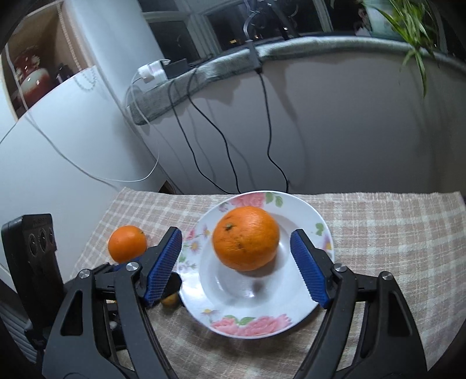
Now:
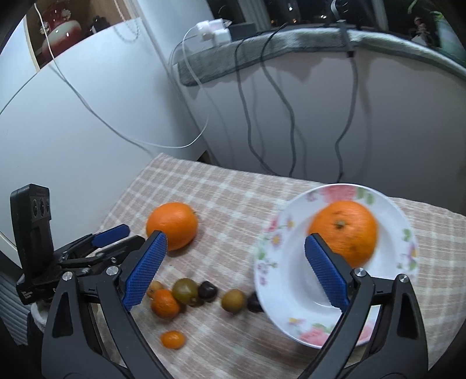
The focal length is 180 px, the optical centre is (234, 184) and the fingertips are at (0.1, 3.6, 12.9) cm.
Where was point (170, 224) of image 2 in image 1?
[124, 242]
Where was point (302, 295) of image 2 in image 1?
[218, 289]
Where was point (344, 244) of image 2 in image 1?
[231, 243]
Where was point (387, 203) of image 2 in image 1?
[296, 201]
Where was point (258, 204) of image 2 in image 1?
[191, 220]
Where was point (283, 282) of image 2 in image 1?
[201, 280]
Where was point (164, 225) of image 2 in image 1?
[120, 243]
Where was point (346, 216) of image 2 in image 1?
[234, 219]
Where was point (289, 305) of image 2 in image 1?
[206, 298]
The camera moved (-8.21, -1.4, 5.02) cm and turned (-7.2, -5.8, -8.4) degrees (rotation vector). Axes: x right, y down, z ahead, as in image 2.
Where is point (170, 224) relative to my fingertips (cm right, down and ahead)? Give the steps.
Match in image 1: (124, 242)
Lens distortion: too large to triangulate
Estimated depth: about 20.9 cm
Right of the camera: about -7.9 cm
Down from the camera: about 5.0 cm
Offset = (right, down, depth) - fingertips = (-7.9, 5.0, 20.9) - (0.1, 3.6, 12.9) = (-8.0, 1.4, 8.0) cm
Would the fingertips close on that exact spot? no
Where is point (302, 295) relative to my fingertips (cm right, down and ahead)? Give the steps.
Match in image 1: (218, 289)
Lens distortion: too large to triangulate
Estimated depth: about 14.7 cm
Right of the camera: about 6.8 cm
Down from the camera: about 11.2 cm
Offset = (right, down, depth) - fingertips = (6.8, 11.2, 14.7) - (0.1, 3.6, 12.9) = (6.7, 7.6, 1.8) cm
Would the fingertips close on that exact spot? no
